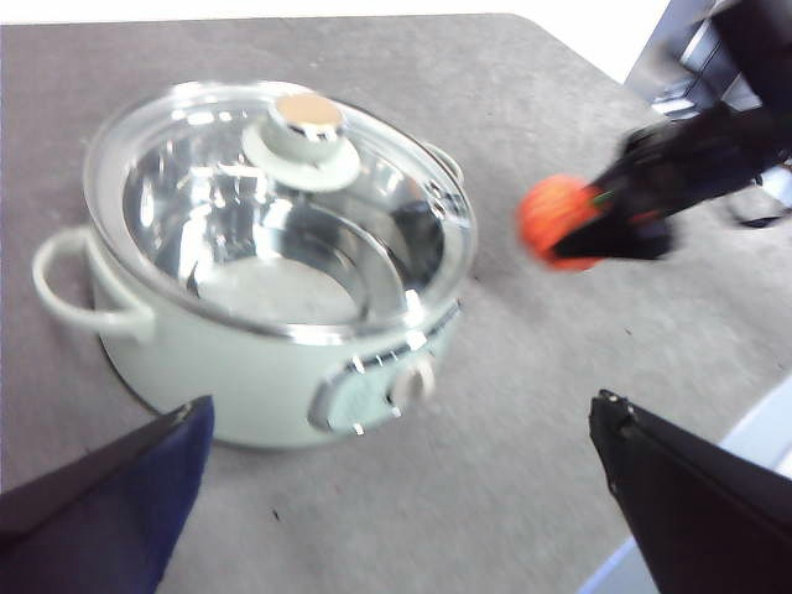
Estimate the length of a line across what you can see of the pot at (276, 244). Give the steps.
Real span ~ 23.4 cm
Edge pixels: (84, 179), (447, 346)
Span in pixels = sqrt((447 - 84)**2 + (346 - 179)**2) = 400 px
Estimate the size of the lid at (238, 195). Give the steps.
Real span ~ 23.8 cm
Edge pixels: (97, 138), (458, 283)
Span in pixels = sqrt((458 - 97)**2 + (283 - 138)**2) = 389 px
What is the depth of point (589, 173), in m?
0.765
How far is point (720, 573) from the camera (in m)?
0.090
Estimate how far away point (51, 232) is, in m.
0.464
